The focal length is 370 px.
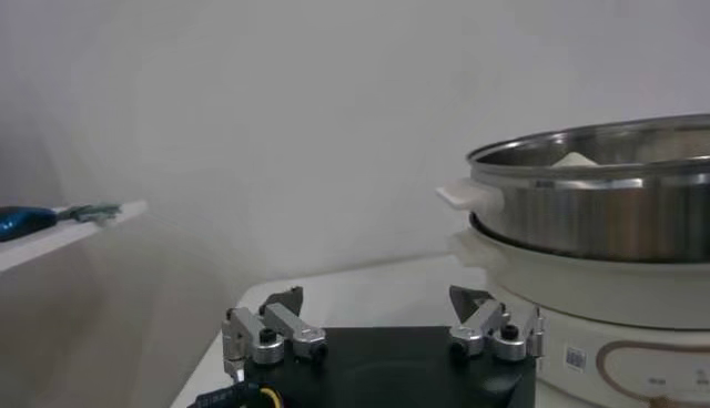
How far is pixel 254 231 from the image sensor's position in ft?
2.320

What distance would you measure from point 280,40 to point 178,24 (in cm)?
17.7

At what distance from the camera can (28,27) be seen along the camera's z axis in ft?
2.042

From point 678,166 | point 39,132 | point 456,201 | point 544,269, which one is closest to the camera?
point 678,166

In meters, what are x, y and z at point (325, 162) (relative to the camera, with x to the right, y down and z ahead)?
(-0.061, -0.083, 0.675)

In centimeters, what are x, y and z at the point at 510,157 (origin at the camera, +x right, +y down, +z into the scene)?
(19.0, -6.2, 45.4)

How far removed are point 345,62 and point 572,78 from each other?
15.89 inches

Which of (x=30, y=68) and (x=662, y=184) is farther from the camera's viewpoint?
(x=30, y=68)

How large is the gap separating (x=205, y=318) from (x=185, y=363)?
0.396ft

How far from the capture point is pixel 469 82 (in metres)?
0.640

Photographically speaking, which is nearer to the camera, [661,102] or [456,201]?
[456,201]

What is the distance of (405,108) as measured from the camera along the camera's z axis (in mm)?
650

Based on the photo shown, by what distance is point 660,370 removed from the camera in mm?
264

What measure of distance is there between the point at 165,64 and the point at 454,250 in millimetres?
586

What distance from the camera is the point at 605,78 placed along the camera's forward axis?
0.641 m

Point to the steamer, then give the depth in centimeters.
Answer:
(599, 189), 25.6 centimeters

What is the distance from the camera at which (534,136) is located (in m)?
0.470

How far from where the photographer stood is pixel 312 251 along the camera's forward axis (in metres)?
0.715
